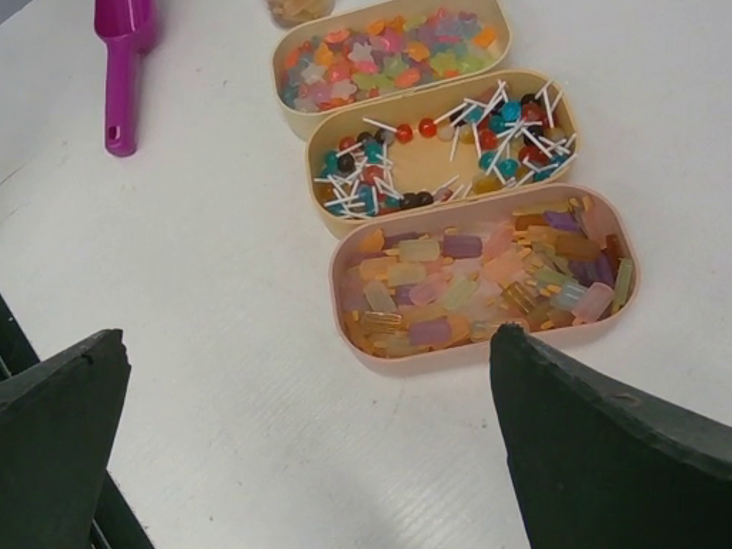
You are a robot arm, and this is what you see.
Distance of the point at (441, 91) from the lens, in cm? ~46.8 centimetres
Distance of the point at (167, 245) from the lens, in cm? ~49.6 centimetres
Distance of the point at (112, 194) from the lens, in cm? ~52.7 centimetres
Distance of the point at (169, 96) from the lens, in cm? ~56.4 centimetres
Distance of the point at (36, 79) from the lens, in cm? ~60.6 centimetres
